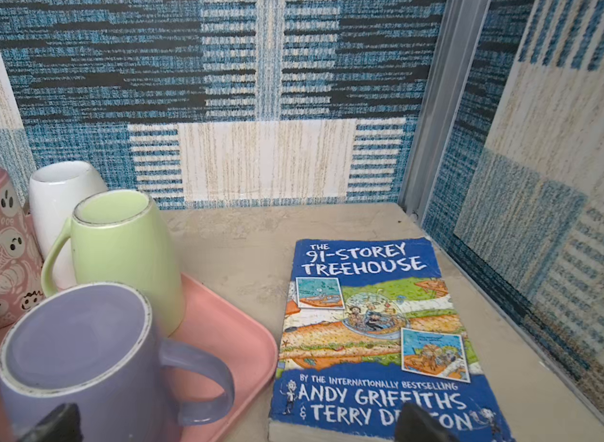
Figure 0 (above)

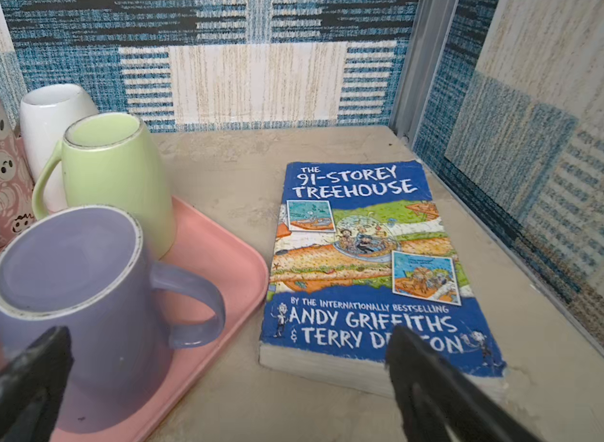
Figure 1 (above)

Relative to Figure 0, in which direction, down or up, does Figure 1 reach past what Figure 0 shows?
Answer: down
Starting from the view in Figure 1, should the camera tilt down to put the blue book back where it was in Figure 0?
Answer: no
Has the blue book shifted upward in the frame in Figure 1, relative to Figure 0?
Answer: yes
